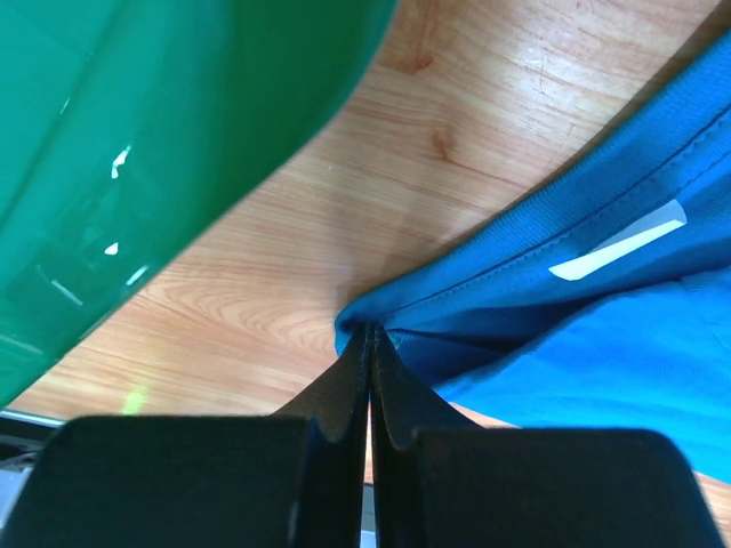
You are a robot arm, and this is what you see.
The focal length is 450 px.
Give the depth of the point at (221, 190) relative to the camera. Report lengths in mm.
105 mm
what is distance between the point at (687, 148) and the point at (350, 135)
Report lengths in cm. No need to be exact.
7 cm
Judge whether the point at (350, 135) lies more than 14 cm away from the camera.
no
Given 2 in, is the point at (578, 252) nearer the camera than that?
no
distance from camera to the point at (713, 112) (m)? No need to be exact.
0.08 m
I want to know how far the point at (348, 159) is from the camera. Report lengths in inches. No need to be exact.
4 in
